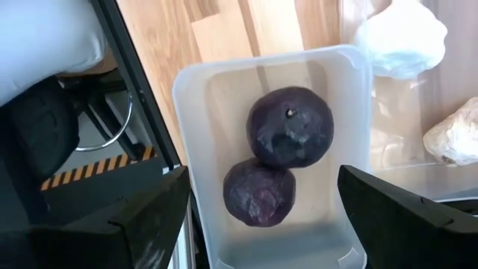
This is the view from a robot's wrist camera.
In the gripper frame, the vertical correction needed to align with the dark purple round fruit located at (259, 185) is 47 mm down.
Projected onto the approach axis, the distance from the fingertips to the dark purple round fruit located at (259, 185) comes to 68 mm.
